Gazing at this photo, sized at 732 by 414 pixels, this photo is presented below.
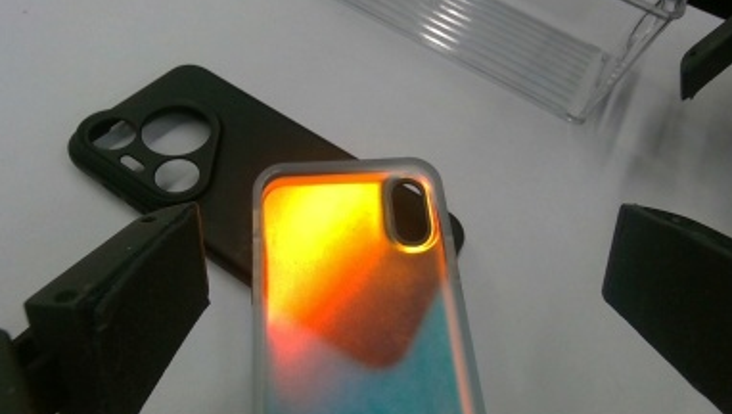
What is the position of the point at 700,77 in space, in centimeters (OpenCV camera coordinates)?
(16.9, -6.5, 21.2)

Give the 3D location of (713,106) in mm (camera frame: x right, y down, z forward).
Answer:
(242, -70, 291)

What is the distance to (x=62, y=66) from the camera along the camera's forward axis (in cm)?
20.7

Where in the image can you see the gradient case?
(361,307)

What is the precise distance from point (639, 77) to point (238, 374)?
31.7 cm

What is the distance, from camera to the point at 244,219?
0.167 meters

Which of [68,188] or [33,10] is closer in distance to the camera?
[68,188]

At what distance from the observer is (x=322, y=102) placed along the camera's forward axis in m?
0.225

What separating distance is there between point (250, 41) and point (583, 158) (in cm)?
20.4

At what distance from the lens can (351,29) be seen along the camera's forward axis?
26.6 cm

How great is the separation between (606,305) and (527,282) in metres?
0.037

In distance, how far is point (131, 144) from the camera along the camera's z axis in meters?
0.175

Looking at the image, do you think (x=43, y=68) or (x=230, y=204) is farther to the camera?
(x=43, y=68)

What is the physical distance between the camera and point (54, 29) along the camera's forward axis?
0.721 feet

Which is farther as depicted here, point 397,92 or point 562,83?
point 562,83

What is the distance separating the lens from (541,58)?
0.928 feet

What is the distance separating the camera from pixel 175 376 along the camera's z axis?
0.140 m

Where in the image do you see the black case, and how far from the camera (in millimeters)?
[194, 163], 178 millimeters

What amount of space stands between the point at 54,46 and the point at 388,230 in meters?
0.200
